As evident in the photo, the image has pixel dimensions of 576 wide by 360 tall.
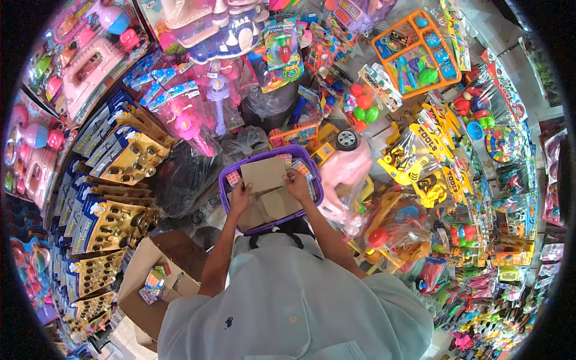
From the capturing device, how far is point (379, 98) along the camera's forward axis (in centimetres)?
61.2

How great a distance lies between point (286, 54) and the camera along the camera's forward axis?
497 mm

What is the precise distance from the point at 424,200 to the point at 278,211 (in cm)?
75.2

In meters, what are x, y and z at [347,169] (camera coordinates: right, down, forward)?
(0.366, -0.068, 1.110)

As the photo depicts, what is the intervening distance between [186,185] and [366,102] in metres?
1.045

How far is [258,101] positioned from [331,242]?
79.2 cm

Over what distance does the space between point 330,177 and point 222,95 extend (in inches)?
31.31

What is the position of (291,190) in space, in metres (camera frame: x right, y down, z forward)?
(0.009, 0.035, 0.659)

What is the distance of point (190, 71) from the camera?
0.426 metres

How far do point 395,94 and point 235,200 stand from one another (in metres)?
0.704

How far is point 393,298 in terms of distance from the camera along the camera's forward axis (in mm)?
233

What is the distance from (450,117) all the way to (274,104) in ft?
2.938

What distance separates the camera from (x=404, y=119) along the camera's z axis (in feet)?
2.410

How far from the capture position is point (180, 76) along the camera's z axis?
0.420 meters

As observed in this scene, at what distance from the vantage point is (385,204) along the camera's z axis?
123.5 centimetres

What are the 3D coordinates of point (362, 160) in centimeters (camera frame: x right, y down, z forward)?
(46.7, -12.6, 110.2)

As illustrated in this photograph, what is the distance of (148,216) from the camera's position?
0.652 metres

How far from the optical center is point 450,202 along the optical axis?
708mm
